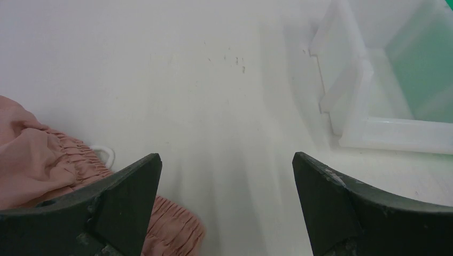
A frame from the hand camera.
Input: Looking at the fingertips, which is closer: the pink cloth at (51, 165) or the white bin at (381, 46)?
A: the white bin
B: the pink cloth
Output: B
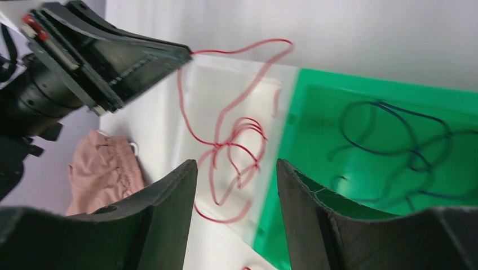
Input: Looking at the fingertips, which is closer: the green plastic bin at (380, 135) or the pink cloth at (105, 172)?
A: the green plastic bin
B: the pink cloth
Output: A
